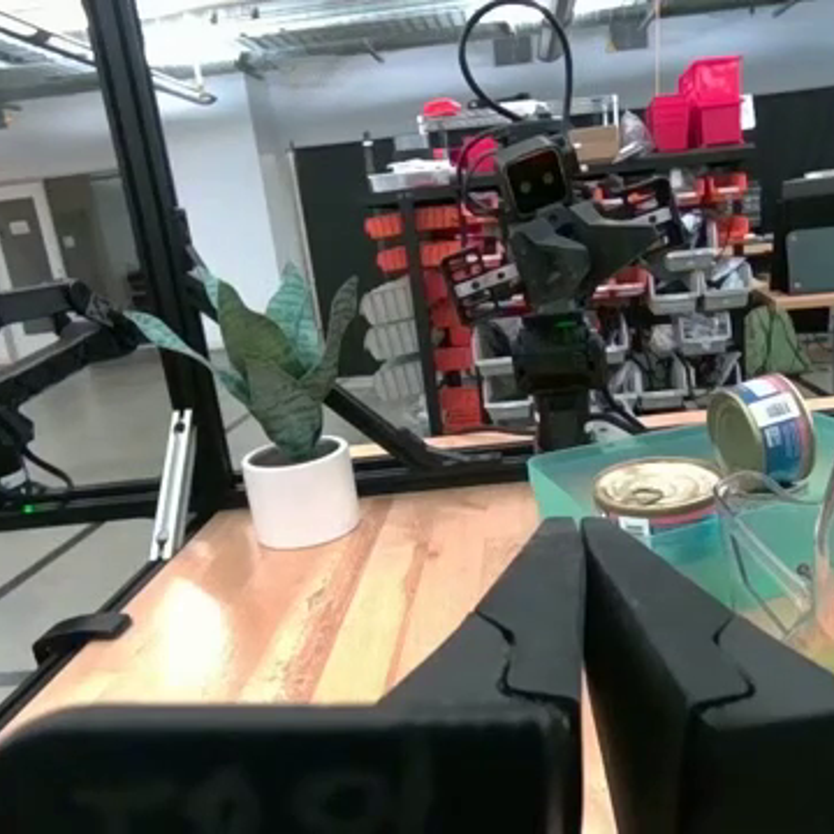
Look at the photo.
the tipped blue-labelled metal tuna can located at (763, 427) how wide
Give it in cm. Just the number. 7.2
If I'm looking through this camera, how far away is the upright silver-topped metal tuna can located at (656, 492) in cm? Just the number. 46.4
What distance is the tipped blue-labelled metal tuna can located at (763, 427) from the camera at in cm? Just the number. 49.7
